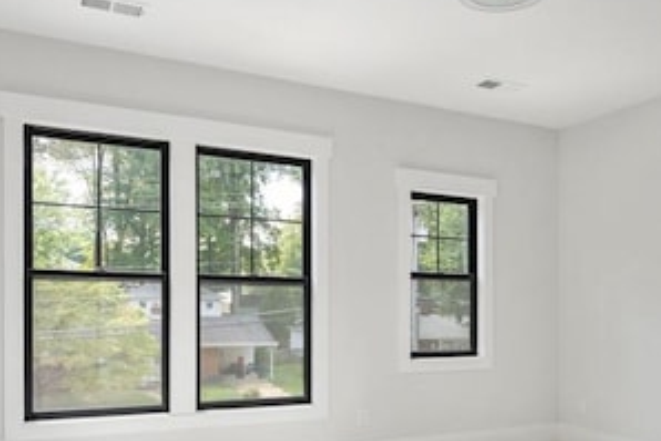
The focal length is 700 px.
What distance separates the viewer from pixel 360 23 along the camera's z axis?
419cm

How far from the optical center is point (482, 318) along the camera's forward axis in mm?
5870

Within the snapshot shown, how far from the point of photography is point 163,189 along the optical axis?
481 centimetres

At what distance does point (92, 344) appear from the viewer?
452 cm

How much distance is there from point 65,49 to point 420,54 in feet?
7.27

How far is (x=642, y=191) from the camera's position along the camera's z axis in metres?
5.40

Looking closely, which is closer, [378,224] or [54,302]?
[54,302]

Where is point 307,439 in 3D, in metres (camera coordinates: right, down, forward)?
(-0.17, 1.61, 5.02)

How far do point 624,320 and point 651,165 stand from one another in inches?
48.4

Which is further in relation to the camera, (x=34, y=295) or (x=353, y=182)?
(x=353, y=182)

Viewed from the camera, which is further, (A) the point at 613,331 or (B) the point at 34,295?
(A) the point at 613,331

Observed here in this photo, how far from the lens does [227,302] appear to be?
496cm

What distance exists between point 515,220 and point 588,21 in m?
2.35

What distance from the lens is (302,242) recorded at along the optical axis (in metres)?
5.26

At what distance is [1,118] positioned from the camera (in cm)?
440

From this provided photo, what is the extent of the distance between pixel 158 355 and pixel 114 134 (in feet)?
4.80

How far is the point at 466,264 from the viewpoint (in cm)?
601

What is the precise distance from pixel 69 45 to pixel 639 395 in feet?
15.5

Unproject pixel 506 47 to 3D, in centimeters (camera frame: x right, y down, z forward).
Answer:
(111, -106, 449)

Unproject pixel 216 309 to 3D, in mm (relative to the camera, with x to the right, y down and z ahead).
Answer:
(-785, 631, 4916)

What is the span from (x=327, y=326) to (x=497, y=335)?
1649mm
